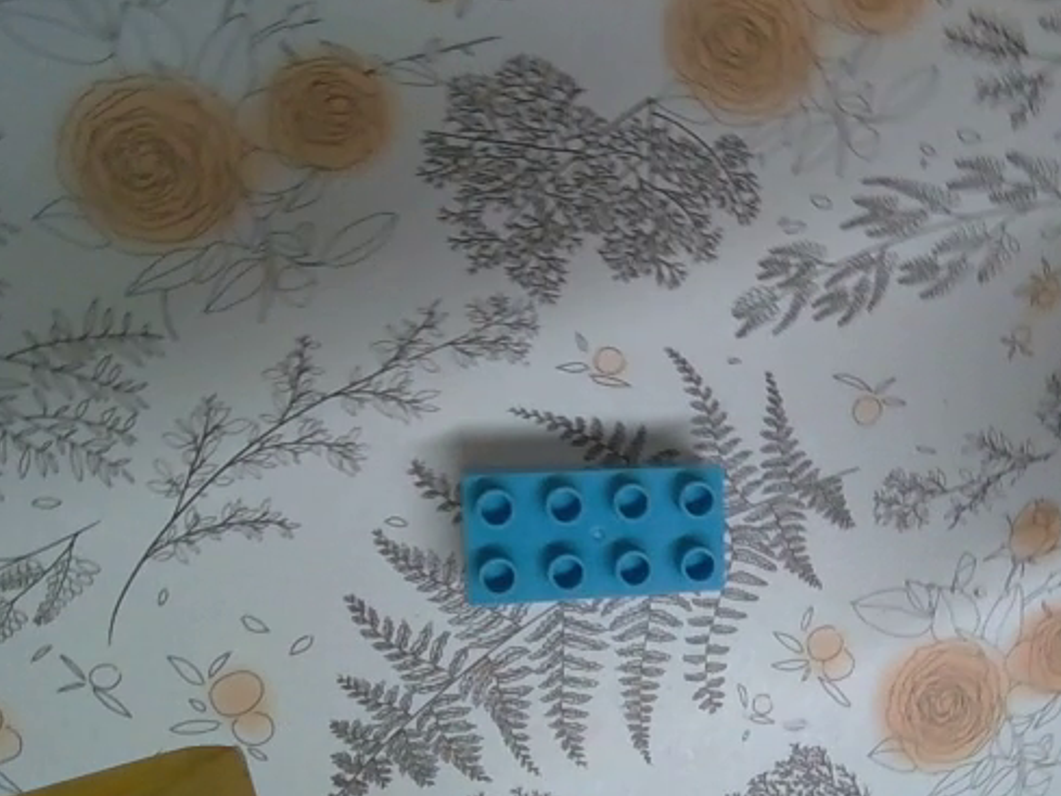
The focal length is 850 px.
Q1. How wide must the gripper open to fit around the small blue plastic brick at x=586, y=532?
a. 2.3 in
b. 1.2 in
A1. b.

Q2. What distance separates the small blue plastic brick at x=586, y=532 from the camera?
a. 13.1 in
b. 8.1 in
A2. b.

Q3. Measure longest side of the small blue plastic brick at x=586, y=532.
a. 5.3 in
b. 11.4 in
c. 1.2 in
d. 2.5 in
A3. d.

